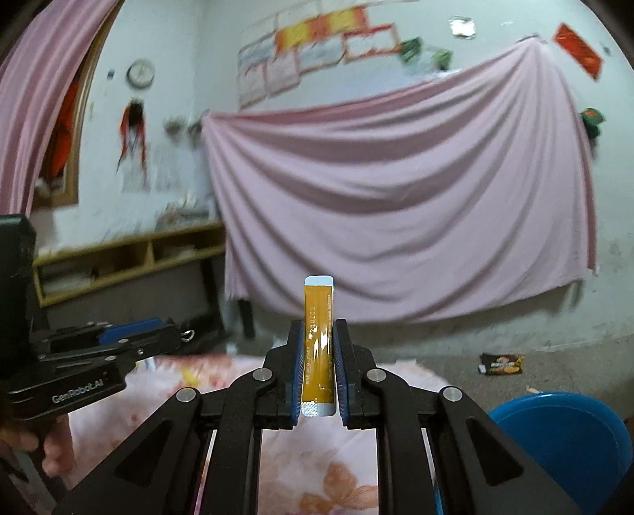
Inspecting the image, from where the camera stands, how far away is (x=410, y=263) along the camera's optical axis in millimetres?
925

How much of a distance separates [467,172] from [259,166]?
0.914 metres

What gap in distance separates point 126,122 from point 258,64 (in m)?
0.810

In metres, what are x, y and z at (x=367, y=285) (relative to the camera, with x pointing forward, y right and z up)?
(0.984, 0.202, -0.113)

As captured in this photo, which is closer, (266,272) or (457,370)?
(457,370)

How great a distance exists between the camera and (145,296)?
3.594ft

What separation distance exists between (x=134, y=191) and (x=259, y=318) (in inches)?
40.00

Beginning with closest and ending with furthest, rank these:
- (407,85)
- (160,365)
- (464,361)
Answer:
(160,365), (407,85), (464,361)

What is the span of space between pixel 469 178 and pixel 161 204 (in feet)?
4.976

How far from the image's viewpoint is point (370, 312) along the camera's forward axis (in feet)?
3.243

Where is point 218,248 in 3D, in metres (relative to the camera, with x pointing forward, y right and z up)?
(1.194, -0.500, 0.049)

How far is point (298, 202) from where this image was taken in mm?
1087

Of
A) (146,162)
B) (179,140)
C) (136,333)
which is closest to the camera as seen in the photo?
(136,333)

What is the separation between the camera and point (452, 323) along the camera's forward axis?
0.955 metres

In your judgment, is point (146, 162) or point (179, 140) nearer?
point (146, 162)

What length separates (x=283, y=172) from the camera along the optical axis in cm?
107.6

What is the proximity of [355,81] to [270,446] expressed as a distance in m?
1.241

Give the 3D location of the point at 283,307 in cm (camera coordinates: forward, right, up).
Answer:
(114.9, -16.0, -23.4)

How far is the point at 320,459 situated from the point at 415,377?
165 millimetres

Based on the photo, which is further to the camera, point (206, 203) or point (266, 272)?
point (206, 203)

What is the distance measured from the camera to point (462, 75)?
68.5 centimetres

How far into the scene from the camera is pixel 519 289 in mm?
729

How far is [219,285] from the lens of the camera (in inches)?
58.04
